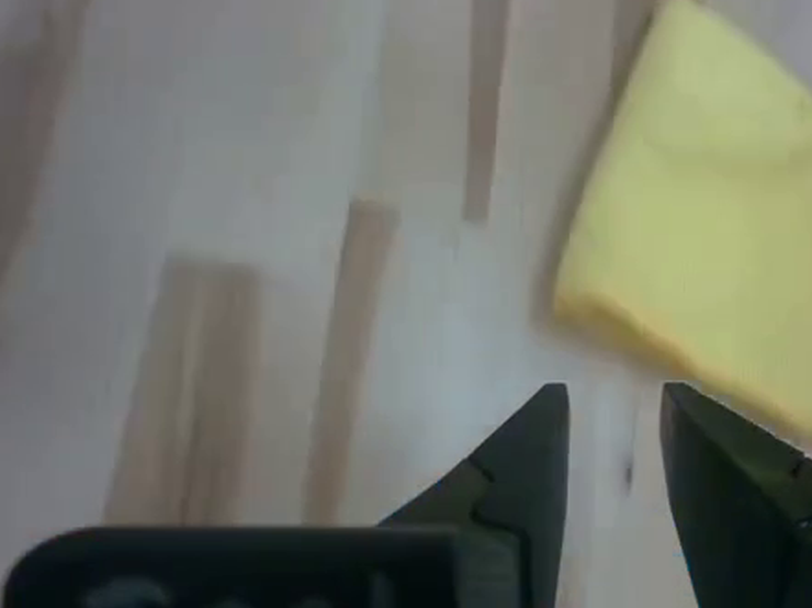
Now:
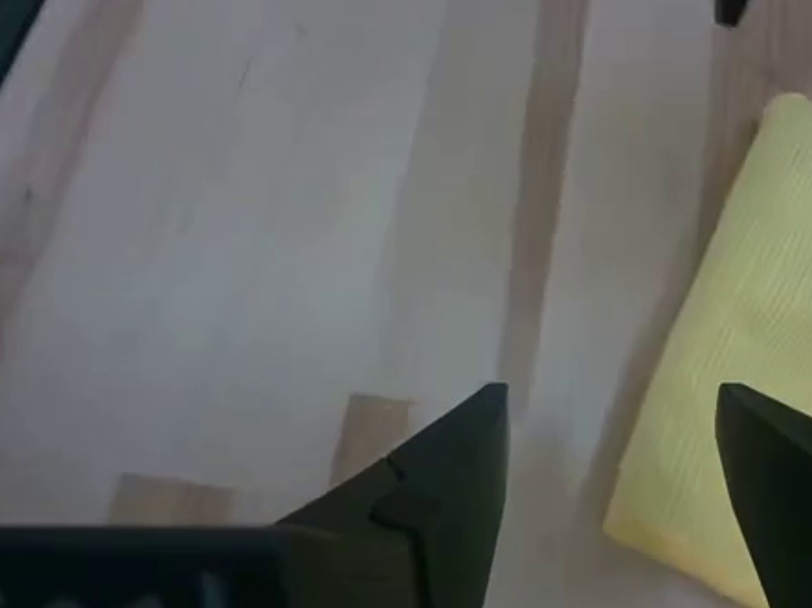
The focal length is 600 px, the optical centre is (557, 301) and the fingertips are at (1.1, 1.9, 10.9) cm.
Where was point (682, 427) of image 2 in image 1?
[609, 224]
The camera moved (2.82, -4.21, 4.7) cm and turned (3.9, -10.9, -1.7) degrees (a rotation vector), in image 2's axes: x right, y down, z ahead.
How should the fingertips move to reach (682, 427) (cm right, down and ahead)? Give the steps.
Same point in image 1: (609, 224)
Lens distortion: small
Without the rotation = (609, 224) rotated by (-3.9, 10.9, 1.7) degrees = (728, 267)
Disparity in y = 267 − 427 = -160 px
Pixels from centre = 267 − 301 = -34 px
Depth = (focal length × move down − pixels from centre × move ahead) / disparity = (600 × (-4.21) − (-34) × 4.7) / (-160) = (-2526 − (-159.8)) / (-160) = -2366.2 / (-160) = 14.8 cm
Right of the camera = (x − centre x) × depth / focal length = (682 − 557) × 14.8 / 600 = 3.1 cm
Down from the camera = (y − centre y) × depth / focal length = (427 − 301) × 14.8 / 600 = 3.1 cm
Offset = (right, down, depth) − fingertips = (3.1, 3.1, 14.8) − (1.1, 1.9, 10.9) = (2.0, 1.2, 3.9) cm
If I closed now, would that point be between the fingertips? no
